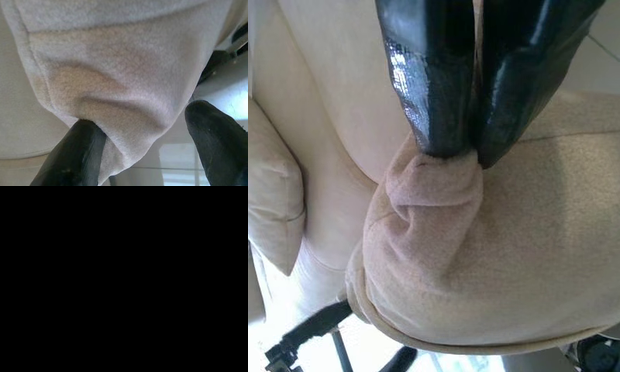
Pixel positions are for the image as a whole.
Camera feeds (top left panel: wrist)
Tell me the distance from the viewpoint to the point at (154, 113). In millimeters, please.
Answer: 88
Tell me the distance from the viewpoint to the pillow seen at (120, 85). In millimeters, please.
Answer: 72
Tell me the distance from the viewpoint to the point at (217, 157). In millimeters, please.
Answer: 69
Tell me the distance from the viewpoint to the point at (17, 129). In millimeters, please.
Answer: 299
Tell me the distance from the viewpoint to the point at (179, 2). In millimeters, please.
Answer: 69
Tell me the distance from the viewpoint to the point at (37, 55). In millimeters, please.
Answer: 71
